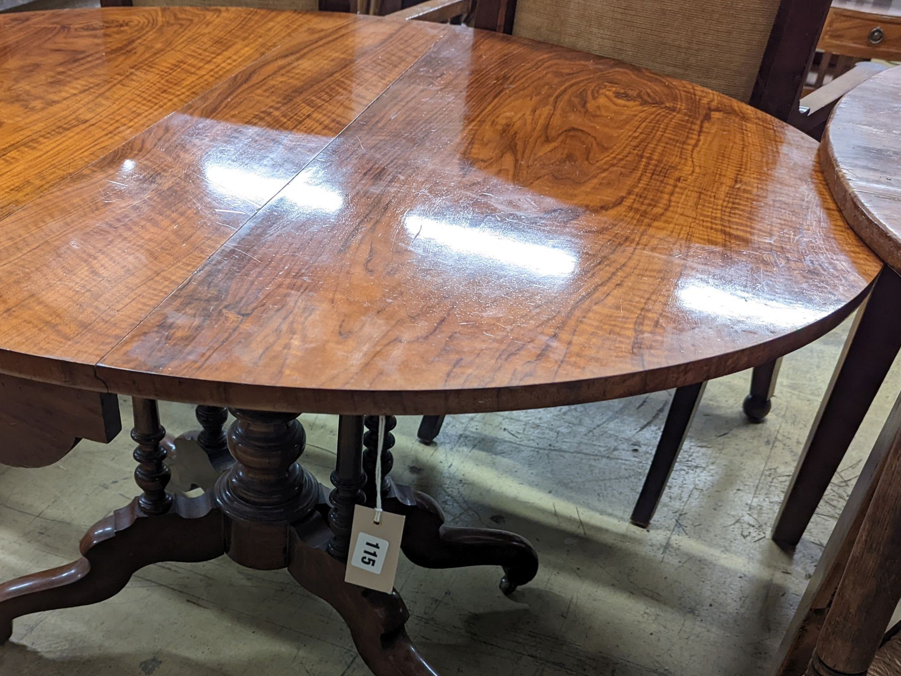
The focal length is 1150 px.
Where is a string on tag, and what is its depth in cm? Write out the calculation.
Pixel: (379, 471)
Edges: (377, 523), (381, 415)
Apparent size = √((381 − 377)² + (523 − 415)²) = 108 px
Physical size ≈ 11.6 cm
Distance from the camera = focal length × physical size / apparent size = 1150 × 11.6 / 108 = 123.5 cm
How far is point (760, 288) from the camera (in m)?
0.957
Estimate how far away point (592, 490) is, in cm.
183.2
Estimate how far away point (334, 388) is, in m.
0.837
